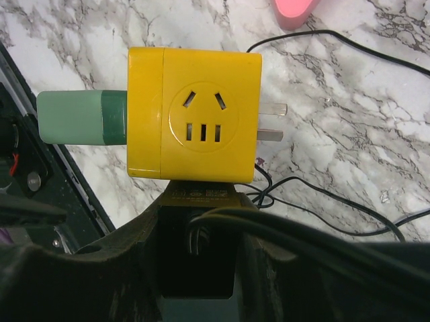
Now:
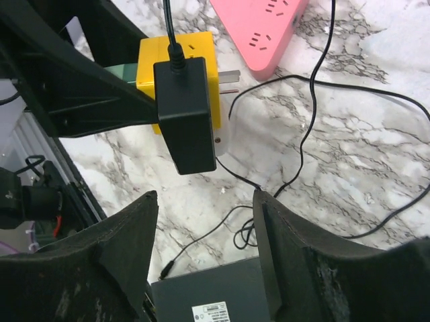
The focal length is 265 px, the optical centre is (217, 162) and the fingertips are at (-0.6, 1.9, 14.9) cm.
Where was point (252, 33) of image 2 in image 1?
out of view
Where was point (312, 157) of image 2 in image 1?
[331, 139]
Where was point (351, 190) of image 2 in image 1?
[367, 184]
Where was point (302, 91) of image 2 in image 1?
[335, 55]
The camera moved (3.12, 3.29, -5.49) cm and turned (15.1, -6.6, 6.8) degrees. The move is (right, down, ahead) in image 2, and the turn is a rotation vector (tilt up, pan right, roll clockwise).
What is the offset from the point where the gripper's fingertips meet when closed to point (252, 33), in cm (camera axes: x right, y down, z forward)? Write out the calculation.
Same point in image 1: out of view, so can't triangulate
Depth: about 30.3 cm
Right of the camera: about 4.2 cm
Down from the camera: about -14.9 cm
From the fingertips = (right, down, depth) - fingertips = (4.2, -14.9, 30.3) - (-0.6, 1.9, 14.9) = (4.8, -16.8, 15.4) cm
Between the fingers? no
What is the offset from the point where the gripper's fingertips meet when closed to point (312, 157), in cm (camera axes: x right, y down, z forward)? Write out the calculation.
Same point in image 1: (331, 139)
Lens distortion: small
With the camera's turn undone = (331, 139) rotated by (-15.1, 6.6, -6.8) degrees = (370, 194)
Parallax in x = 370 - 312 = 58 px
Pixels from centre = 370 - 217 = 153 px
Depth = (focal length * move right - pixels from centre * move ahead) / parallax = (265 * 3.12 - 153 * (-5.49)) / 58 = (826.8 - (-839.97)) / 58 = 1666.77 / 58 = 28.7 cm
Right of the camera = (x - centre x) * depth / focal length = (312 - 217) * 28.7 / 265 = 10.3 cm
Down from the camera = (y - centre y) * depth / focal length = (157 - 162) * 28.7 / 265 = -0.5 cm
From the fingertips = (right, down, depth) - fingertips = (10.3, -0.5, 28.7) - (-0.6, 1.9, 14.9) = (10.9, -2.4, 13.8) cm
Between the fingers? no
